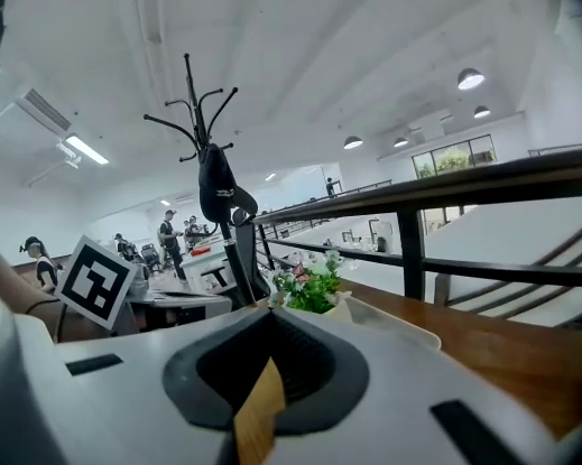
The estimated depth of the flower at column 313, row 286 from the camera is 32 cm.
The distance of pixel column 363, row 306 from the flower at column 313, row 286 is about 18 cm.
The camera's distance to pixel column 131, row 140 comes out to 233 cm.
In this image, the depth of pixel column 363, row 306 is roughly 40 cm.
